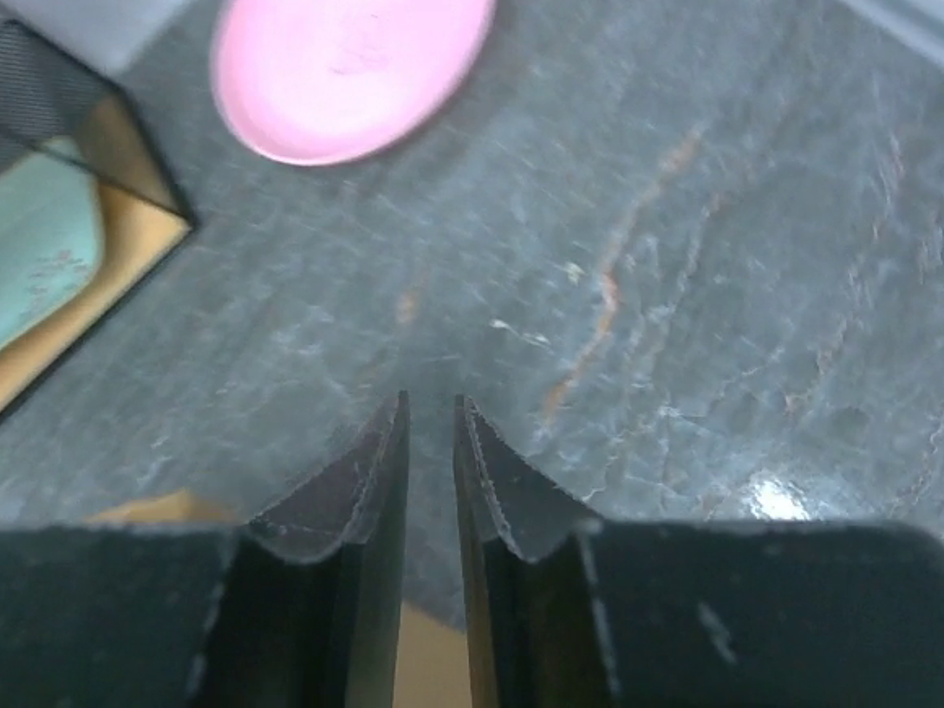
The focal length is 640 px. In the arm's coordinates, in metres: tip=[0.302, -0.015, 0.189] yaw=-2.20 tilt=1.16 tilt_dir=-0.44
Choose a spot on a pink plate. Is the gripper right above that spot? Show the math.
Pink plate: pixel (354, 28)
Where the gripper would land: (584, 446)
Error right in the image: about -0.131 m
Error up in the image: about 0.276 m
Image right, in the arm's axes = (cos(yaw), sin(yaw)) = (cos(-2.20), sin(-2.20)) = (-0.589, -0.808)
Image up, in the arm's axes = (-sin(yaw), cos(yaw)) = (0.808, -0.589)
Move = error right * image right + error up * image up = -0.131 * (-0.589, -0.808) + 0.276 * (0.808, -0.589) = (0.300, -0.057) m
Target = tip + move = (0.302, -0.015) + (0.300, -0.057) = (0.602, -0.072) m
Length of the move = sqrt(0.300^2 + (-0.057)^2) = 0.305 m
Lined up (within 0.02 m)? 0.305 >= 0.02, so no
